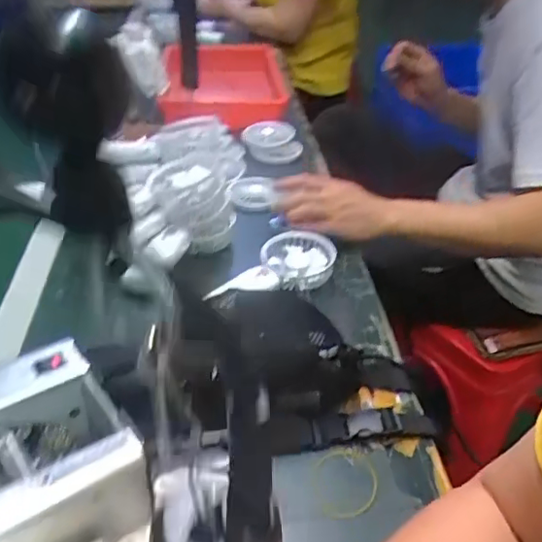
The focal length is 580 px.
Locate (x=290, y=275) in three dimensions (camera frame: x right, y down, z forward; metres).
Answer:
(0.023, 0.005, 0.679)

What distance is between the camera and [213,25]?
1.340 meters

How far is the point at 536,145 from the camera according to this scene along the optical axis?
0.692 meters

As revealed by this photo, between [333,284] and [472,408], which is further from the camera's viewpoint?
[472,408]

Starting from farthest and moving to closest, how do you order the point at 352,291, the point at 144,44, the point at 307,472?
the point at 144,44, the point at 352,291, the point at 307,472

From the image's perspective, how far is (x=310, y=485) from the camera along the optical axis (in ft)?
1.611

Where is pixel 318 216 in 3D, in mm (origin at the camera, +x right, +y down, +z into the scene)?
(60, -70, 737)

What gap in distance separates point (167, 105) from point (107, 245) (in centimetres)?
42.3

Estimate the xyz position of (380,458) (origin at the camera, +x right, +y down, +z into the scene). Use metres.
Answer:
(0.097, 0.167, 0.515)

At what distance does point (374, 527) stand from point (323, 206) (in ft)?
1.300

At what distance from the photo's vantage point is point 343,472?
1.652 feet

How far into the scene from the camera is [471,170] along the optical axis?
0.989 meters

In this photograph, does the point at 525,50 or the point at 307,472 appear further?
the point at 525,50

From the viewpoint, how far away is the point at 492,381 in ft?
3.000

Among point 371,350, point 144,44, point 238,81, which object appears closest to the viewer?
point 371,350

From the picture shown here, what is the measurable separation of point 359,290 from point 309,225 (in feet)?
0.348

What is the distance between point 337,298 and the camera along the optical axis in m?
0.690

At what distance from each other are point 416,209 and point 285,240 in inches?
6.86

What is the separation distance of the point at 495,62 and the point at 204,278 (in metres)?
0.485

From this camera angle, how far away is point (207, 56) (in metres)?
1.168

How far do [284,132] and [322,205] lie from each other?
0.825ft

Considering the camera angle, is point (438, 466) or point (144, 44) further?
point (144, 44)

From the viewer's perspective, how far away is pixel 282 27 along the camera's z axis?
1.514 metres
